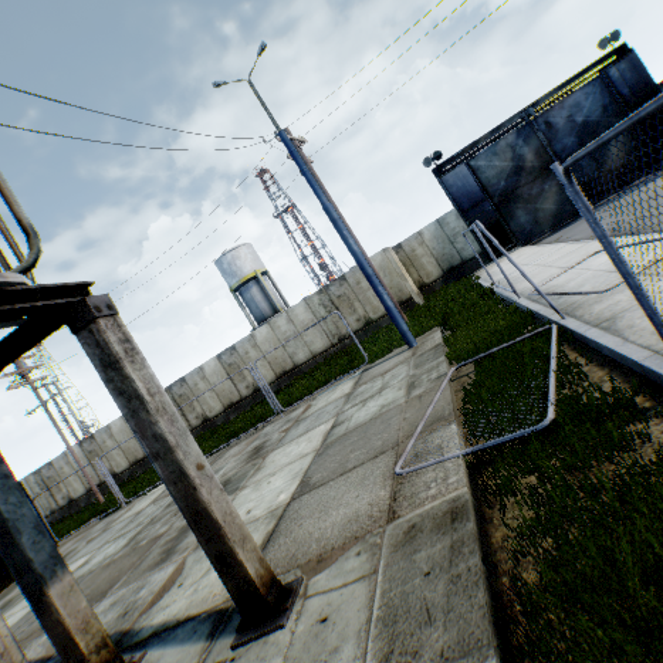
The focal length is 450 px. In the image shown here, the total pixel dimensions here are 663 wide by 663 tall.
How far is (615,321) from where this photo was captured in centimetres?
623

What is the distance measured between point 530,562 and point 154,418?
3333 millimetres

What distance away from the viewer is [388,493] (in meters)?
5.43

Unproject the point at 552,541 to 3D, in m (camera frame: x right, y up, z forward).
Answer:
(1.57, -1.48, 3.34)

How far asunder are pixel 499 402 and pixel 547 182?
861 inches

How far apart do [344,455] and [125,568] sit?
520 centimetres

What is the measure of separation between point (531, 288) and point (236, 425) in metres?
13.8

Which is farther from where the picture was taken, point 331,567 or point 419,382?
point 419,382

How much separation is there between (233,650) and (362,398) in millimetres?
7205

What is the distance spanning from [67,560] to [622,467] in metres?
16.0

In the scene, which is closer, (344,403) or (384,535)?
(384,535)

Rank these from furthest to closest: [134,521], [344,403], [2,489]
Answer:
[134,521] → [344,403] → [2,489]

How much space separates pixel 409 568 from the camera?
3882 millimetres

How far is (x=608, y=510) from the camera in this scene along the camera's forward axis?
328cm

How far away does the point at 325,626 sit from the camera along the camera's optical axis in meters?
3.83

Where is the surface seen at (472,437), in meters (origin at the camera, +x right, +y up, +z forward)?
(1.66, -1.24, 5.47)

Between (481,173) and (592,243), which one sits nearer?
(592,243)

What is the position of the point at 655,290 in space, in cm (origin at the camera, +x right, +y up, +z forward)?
(460, 60, 643)

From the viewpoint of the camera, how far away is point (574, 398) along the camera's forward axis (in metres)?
5.20

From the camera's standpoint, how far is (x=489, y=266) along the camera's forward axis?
23.5 m

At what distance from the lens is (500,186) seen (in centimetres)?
2421

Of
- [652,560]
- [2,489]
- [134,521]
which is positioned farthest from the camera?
[134,521]

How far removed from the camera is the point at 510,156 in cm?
2382
